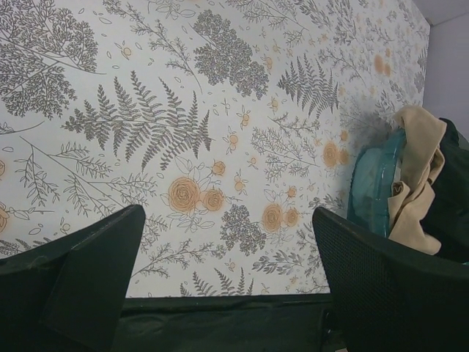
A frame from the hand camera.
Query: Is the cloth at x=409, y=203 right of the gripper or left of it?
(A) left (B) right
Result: (B) right
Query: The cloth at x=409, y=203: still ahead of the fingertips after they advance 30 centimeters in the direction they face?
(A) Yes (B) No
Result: (B) No
